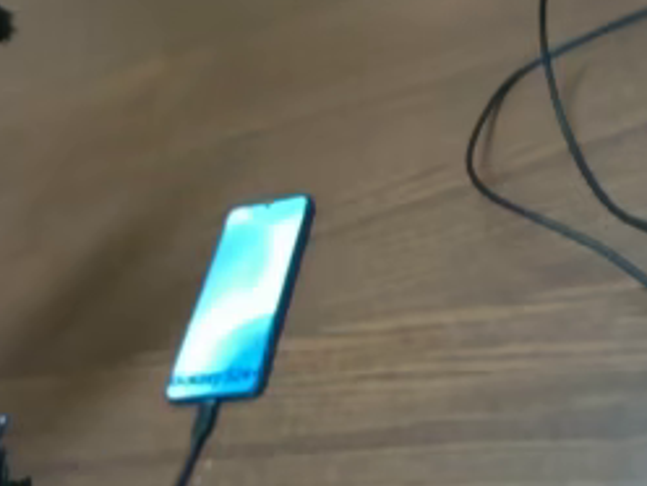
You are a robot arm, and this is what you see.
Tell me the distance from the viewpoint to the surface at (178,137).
Looks like 30.9 inches.
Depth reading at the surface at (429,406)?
About 18.8 inches from the camera.
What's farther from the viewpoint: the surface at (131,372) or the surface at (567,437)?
Probably the surface at (131,372).
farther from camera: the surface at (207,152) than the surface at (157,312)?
Yes
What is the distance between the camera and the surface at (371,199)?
The surface at (371,199) sits about 23.7 inches away.
